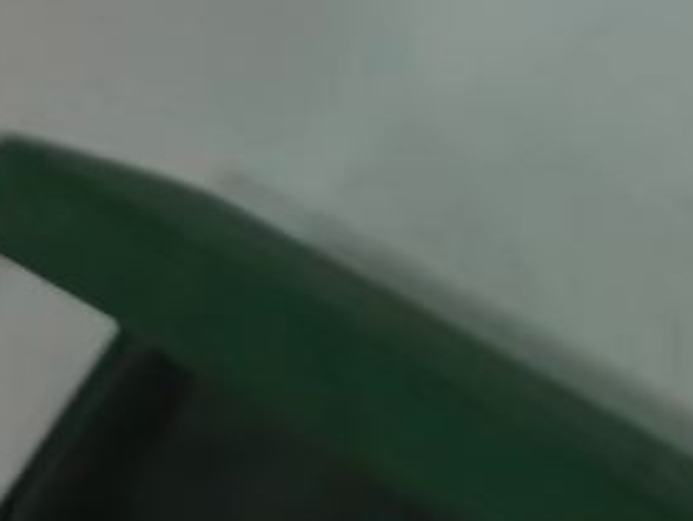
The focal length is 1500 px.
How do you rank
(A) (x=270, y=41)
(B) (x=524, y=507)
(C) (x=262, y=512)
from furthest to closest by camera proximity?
(A) (x=270, y=41), (C) (x=262, y=512), (B) (x=524, y=507)

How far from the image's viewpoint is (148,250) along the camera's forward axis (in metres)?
0.238

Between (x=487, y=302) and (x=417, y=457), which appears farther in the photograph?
(x=487, y=302)

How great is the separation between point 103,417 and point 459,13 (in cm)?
11.2

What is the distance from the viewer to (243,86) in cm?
33.5

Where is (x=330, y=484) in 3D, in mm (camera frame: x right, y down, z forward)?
(-3, 44, 294)

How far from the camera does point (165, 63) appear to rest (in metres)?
0.343

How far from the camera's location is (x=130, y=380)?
1.026ft

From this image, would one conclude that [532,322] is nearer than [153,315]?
No

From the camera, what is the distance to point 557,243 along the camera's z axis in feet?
0.992

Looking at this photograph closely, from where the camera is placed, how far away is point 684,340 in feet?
0.946

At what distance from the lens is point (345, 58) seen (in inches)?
13.01

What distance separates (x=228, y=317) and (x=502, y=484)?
5.0cm

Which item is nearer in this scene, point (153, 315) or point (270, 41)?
point (153, 315)

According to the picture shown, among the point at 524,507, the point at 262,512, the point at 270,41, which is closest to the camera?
the point at 524,507

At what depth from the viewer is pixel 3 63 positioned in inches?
14.02

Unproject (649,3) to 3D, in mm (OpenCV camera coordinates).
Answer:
(63, -54, 314)

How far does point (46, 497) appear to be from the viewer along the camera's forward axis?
30.7cm

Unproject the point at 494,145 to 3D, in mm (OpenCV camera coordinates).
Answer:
(31, -24, 314)

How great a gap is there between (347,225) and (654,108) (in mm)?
67

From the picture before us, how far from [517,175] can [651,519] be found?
12.0 centimetres

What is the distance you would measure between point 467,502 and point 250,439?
9.8 centimetres
